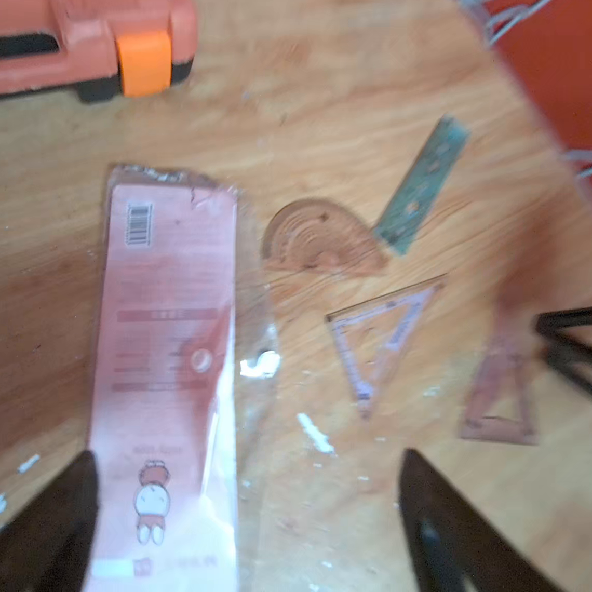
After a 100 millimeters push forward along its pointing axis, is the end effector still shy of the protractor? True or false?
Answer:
true
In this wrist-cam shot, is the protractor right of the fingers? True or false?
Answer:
true
